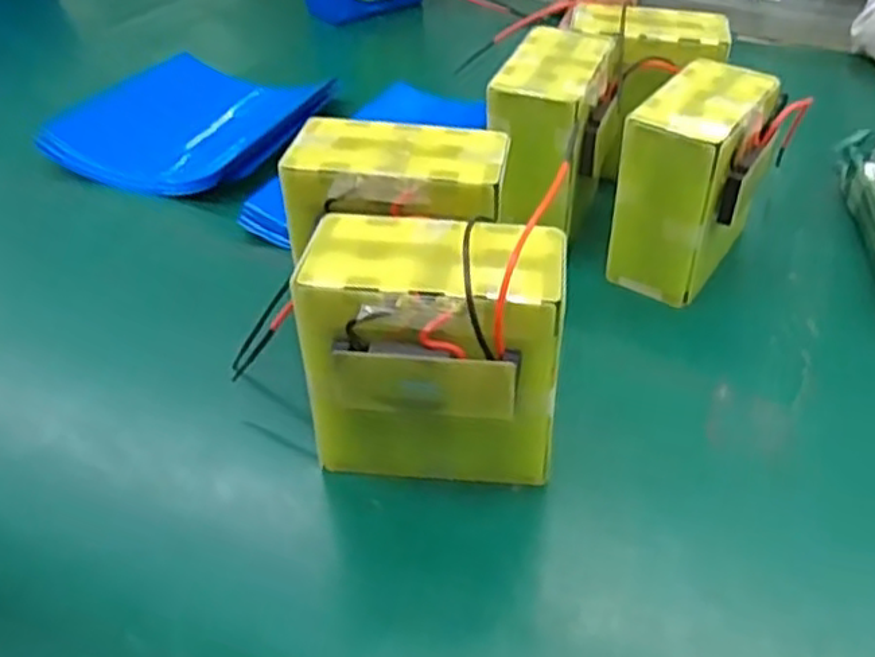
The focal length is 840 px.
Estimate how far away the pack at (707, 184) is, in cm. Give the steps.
Opposite edges: (744, 67), (624, 288)
Real span ≈ 20.2 cm
Span in the image = √((744 − 624)² + (288 − 67)²) = 251 px
Distance from the camera = focal length × real span ÷ span in the image = 840 × 20.2 ÷ 251 = 67.6 cm
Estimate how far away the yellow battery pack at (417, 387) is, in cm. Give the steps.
Opposite edges: (293, 314), (565, 314)
Real span ≈ 16.1 cm
Span in the image = 565 − 293 = 272 px
Distance from the camera = focal length × real span ÷ span in the image = 840 × 16.1 ÷ 272 = 49.7 cm
